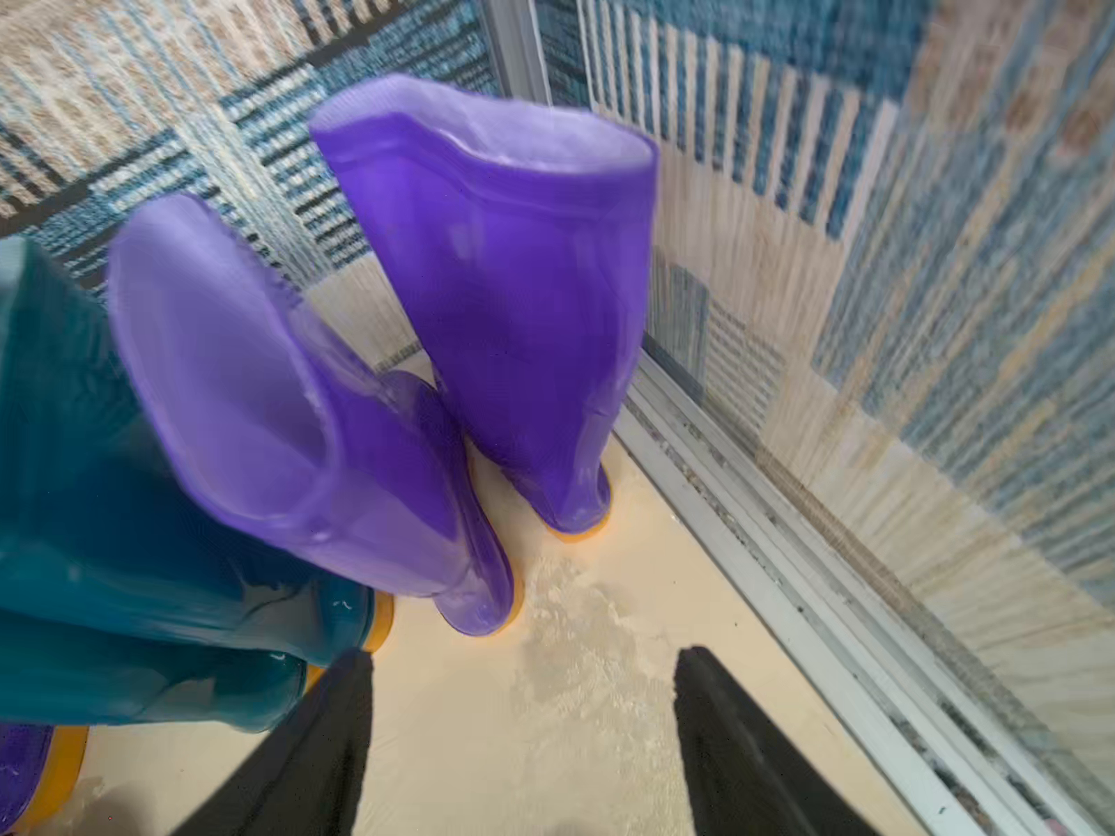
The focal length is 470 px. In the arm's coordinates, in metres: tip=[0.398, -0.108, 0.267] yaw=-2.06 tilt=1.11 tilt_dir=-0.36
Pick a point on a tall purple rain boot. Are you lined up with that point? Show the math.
Tall purple rain boot: at (501, 198)
Spot straight below the gripper: (626, 752)
Offset right in the picture ≈ -0.006 m
Offset up in the picture ≈ 0.144 m
Picture right, in the arm's axes = (cos(yaw), sin(yaw)) = (cos(-2.06), sin(-2.06)) = (-0.470, -0.883)
Picture up, in the arm's axes = (-sin(yaw), cos(yaw)) = (0.883, -0.470)
Move = offset right · picture right + offset up · picture up = -0.006 · (-0.470, -0.883) + 0.144 · (0.883, -0.470) = (0.130, -0.062) m
Goal = tip + move = (0.398, -0.108) + (0.130, -0.062) = (0.528, -0.170) m
Distance to move = √(0.130² + (-0.062)²) = 0.144 m
Lined up (within 0.02 m)? 0.144 ≥ 0.02, so no
